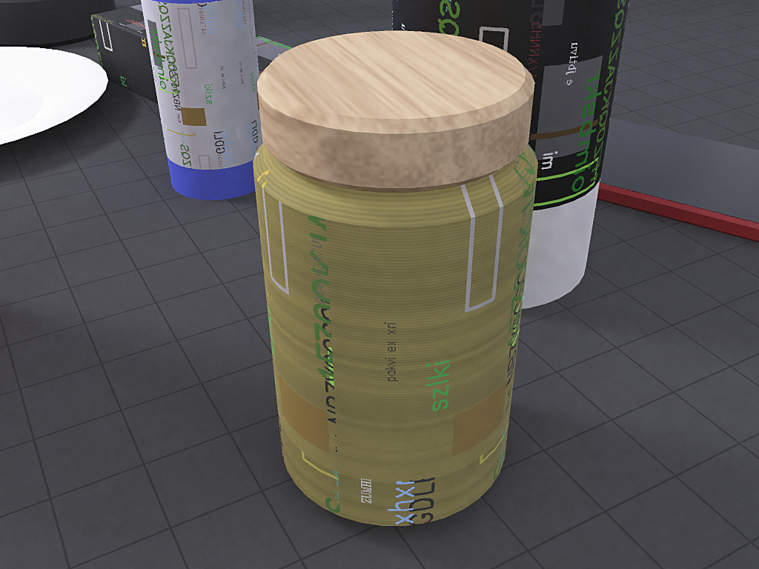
So how far away from us is the jar @ [394, 265] in this picture? (in inches) Return JSON.
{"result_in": 6.2}

distance camera pixel [441, 81]
(in inches) Return JSON.
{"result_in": 6.4}

whats closer to the camera pixel [466, 239] or pixel [33, 31]
Return JSON.
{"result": "pixel [466, 239]"}

